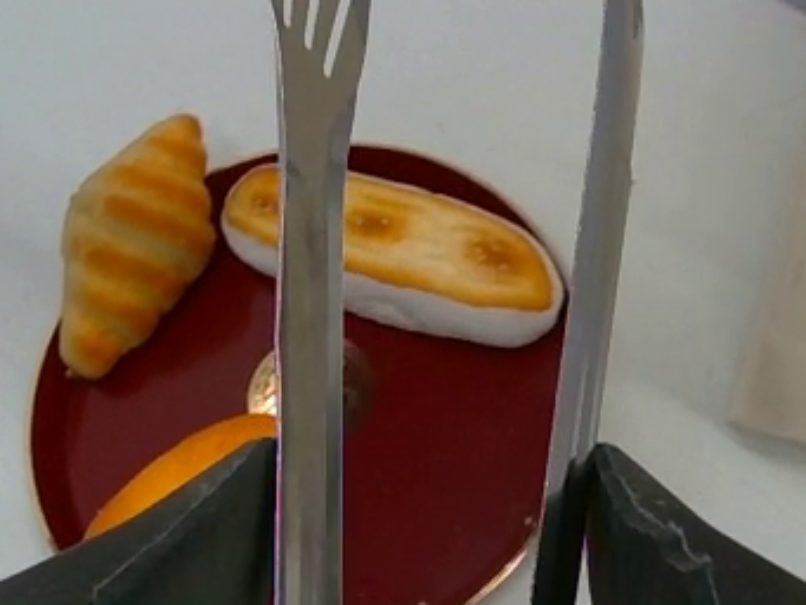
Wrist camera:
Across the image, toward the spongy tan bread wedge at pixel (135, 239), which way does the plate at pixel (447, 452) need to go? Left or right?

Left

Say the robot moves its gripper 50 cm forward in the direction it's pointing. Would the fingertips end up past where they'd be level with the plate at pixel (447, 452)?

Yep

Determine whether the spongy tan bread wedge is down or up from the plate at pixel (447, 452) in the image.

Up

